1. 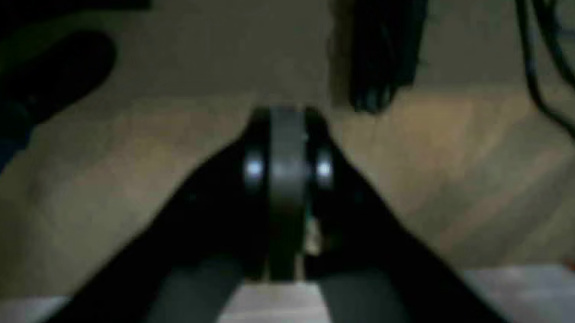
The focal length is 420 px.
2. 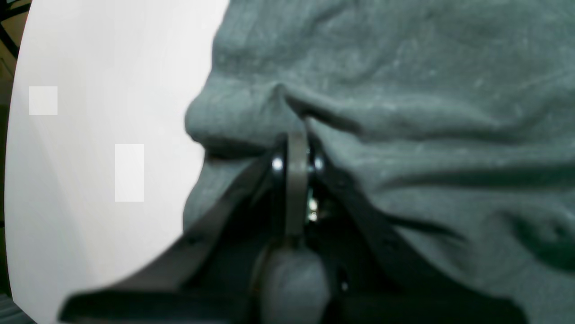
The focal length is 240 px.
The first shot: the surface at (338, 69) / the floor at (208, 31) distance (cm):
24
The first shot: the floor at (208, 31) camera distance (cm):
73
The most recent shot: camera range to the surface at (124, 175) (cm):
14
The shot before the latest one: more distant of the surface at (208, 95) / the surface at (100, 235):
surface at (100, 235)
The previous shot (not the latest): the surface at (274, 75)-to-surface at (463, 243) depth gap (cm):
25
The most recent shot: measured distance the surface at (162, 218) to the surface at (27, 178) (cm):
12
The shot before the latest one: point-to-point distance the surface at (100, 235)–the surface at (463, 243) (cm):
87
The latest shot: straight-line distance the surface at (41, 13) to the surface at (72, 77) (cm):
6
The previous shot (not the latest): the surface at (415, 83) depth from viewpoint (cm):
79
